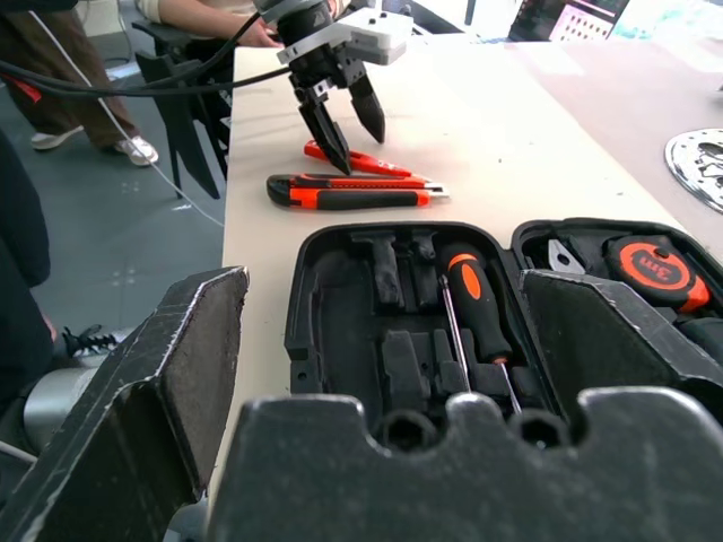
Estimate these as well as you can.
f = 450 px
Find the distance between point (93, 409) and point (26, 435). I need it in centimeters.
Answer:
39.6 cm.
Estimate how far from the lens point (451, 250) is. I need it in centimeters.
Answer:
32.4 cm.
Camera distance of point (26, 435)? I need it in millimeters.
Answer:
353 mm.
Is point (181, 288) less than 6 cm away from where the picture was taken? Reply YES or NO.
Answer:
NO.
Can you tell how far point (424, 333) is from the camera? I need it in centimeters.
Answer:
27.6 cm.
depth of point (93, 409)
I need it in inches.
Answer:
2.1 in.
